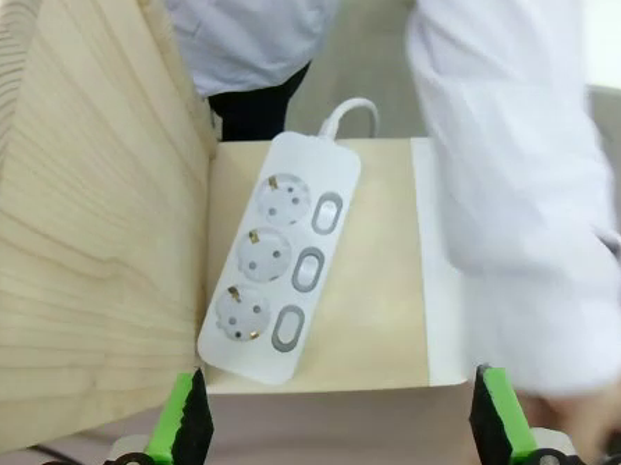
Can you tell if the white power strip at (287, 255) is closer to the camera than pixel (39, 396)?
no
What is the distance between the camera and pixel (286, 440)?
397 mm
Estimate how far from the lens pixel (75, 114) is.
154 mm
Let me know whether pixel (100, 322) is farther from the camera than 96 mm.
yes
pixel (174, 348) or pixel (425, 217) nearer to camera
pixel (174, 348)
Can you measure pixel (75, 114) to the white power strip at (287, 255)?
211 mm
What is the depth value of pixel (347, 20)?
1572 mm
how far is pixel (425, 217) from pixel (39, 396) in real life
322 mm
